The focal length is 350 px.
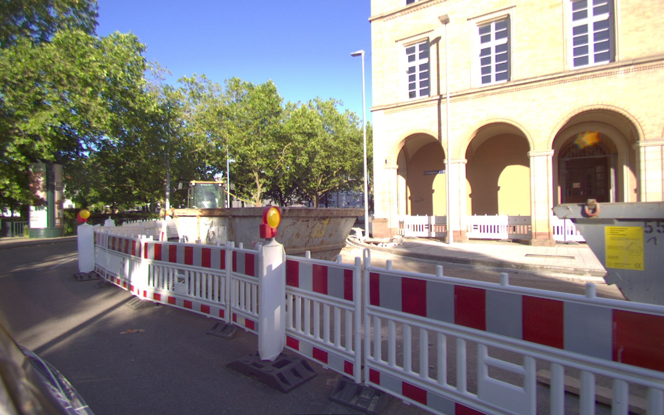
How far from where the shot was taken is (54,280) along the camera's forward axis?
25.0ft

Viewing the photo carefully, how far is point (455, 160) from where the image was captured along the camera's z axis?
14093mm

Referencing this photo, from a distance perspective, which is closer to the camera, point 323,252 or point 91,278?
point 323,252

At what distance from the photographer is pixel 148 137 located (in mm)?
22299

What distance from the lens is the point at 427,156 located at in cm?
1795

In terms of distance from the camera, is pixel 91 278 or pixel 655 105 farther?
pixel 655 105

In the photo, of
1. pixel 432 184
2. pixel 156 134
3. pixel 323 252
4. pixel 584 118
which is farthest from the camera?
pixel 156 134

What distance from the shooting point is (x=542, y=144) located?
491 inches

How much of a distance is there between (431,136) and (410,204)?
4.56 m

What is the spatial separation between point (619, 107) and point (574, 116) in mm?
1207

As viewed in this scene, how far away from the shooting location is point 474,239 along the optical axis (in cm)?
1538

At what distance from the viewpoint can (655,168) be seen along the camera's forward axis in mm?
10813

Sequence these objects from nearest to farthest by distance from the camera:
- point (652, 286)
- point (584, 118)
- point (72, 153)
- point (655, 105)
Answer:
point (652, 286)
point (655, 105)
point (584, 118)
point (72, 153)

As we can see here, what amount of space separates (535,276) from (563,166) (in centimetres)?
891

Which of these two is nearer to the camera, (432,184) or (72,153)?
(432,184)

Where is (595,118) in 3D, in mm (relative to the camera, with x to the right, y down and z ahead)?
(10832, -3450, 13938)

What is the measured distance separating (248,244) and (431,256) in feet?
24.2

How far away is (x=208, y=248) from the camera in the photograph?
6028 mm

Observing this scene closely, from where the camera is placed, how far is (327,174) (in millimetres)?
51904

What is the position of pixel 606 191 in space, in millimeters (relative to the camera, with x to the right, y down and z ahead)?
(13392, -706, 16538)

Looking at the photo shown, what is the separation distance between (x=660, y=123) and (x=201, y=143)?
3263 cm

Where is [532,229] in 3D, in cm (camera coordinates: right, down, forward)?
(762, 84, 1280)

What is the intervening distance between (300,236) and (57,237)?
19978 mm
